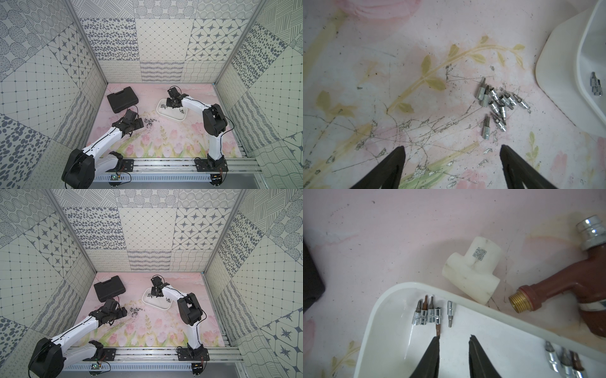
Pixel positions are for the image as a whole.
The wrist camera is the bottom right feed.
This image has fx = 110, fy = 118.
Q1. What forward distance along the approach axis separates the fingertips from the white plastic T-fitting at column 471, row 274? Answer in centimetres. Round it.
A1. About 4 cm.

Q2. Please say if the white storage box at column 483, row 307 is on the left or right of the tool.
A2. Right.

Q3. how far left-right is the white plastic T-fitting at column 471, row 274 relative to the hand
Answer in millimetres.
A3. Right: 19 mm.

